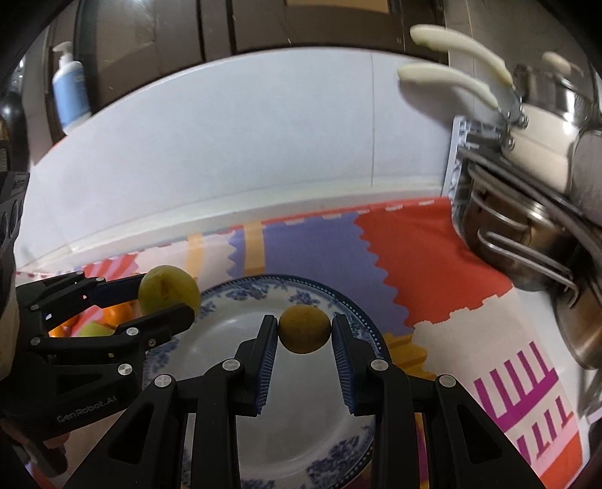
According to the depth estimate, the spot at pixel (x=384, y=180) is 31 centimetres from the camera.
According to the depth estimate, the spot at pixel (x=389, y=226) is 30 centimetres from the camera.
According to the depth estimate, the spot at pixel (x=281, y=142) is 26 centimetres from the camera.
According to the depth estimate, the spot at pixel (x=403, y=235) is 29 centimetres from the camera.
